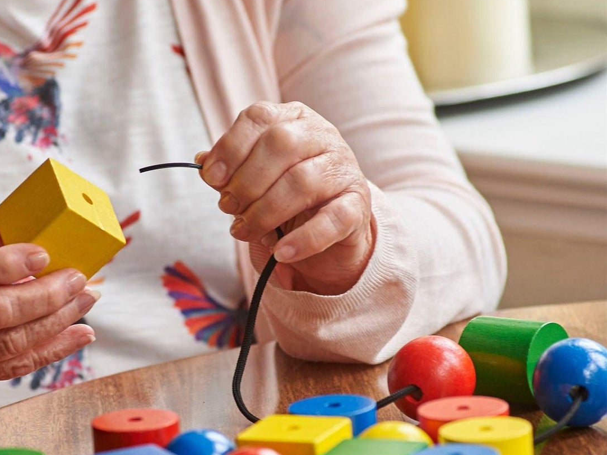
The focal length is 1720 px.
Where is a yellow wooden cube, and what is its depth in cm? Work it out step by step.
Pixel: (62, 219)
Opposite edges: (13, 191), (119, 250)
Size in the image = √((119 − 13)² + (250 − 191)²) = 121 px
Actual size ≈ 6.8 cm
Distance = focal length × actual size ÷ size in the image = 1720 × 6.8 ÷ 121 = 96.7 cm
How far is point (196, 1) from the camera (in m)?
1.369
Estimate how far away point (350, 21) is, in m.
1.365
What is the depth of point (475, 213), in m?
1.306
